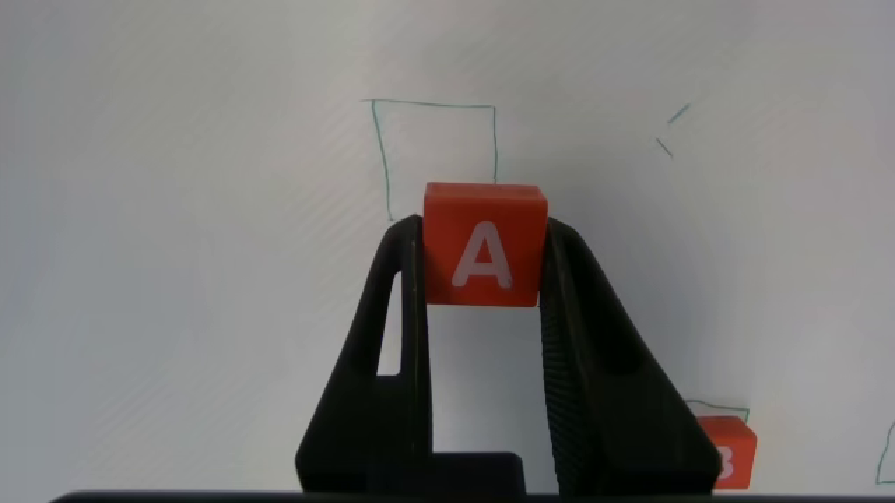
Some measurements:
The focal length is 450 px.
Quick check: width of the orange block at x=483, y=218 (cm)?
2.9 centimeters
